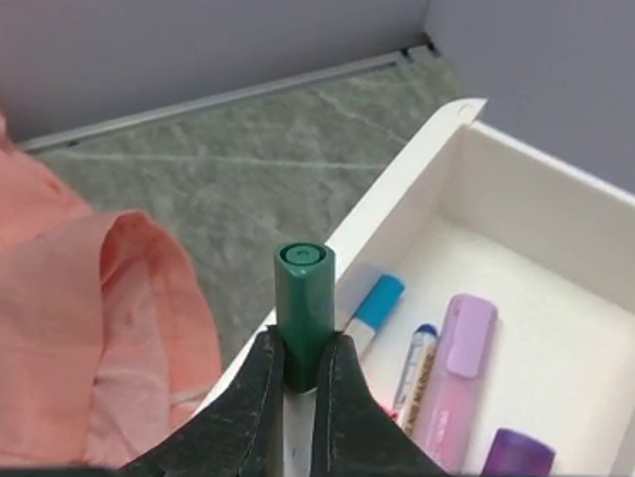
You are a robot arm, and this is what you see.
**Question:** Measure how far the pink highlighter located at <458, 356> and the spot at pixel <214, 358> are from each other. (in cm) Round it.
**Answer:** 20 centimeters

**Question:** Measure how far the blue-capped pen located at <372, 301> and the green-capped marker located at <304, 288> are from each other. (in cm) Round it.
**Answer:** 19 centimeters

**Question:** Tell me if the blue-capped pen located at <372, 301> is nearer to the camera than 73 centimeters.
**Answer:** Yes

